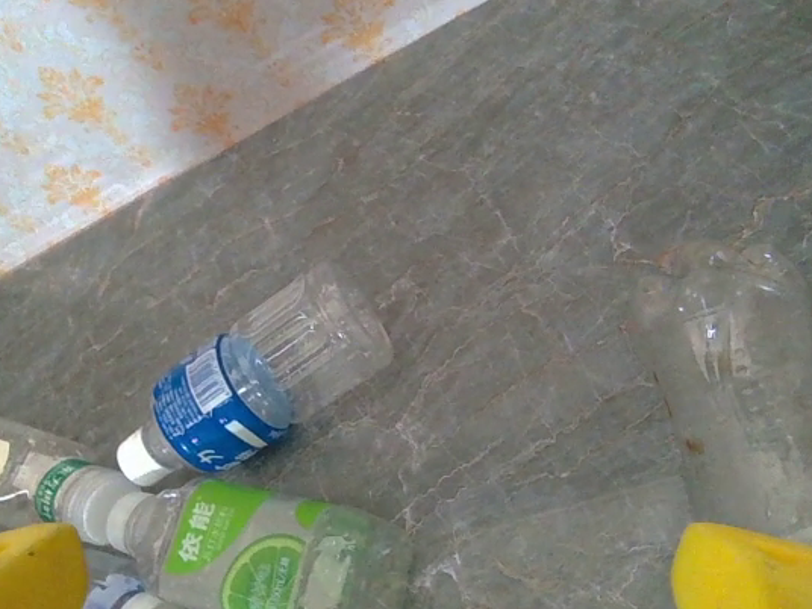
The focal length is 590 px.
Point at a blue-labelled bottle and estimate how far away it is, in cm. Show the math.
Pixel: (305, 347)
Edges: (213, 340), (280, 437)
Span in the image = √((280 - 213)² + (437 - 340)²) = 118 px
Physical span ≈ 6.2 cm
Depth = focal length · physical span / span in the image = 590 · 6.2 / 118 = 31.0 cm
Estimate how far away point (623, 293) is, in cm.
28.5
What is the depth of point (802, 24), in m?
0.306
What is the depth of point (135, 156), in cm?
50.2
